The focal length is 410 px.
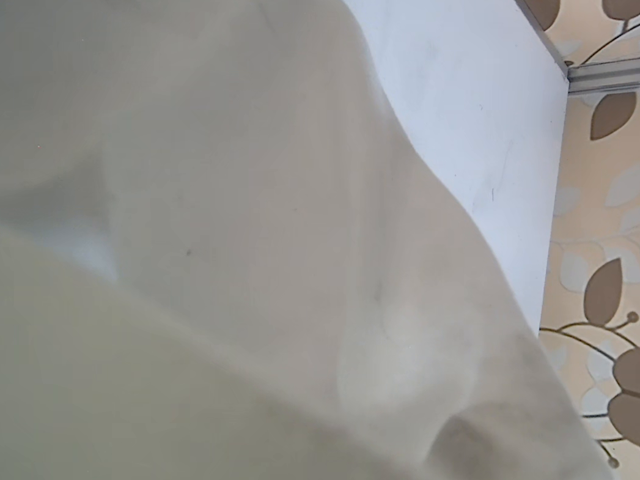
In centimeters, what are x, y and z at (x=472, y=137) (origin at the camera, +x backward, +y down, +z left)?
(-39.2, -9.6, -15.2)

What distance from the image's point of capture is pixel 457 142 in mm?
373

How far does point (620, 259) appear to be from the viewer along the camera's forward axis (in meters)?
0.563

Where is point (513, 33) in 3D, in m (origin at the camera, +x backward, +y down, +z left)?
(-0.430, -0.213, -0.213)

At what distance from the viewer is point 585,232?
607 mm

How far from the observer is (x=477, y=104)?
391 mm

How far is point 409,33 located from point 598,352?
22.17 inches

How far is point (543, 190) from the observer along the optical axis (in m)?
0.531

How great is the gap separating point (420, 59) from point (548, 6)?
28.6 cm

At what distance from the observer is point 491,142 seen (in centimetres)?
41.7

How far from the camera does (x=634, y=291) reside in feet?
1.778

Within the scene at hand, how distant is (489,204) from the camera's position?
1.394ft

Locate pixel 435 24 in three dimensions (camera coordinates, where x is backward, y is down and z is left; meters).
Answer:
(-0.337, -0.164, -0.097)

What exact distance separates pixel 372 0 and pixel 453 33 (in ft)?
0.351

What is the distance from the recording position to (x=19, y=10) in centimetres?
17.8
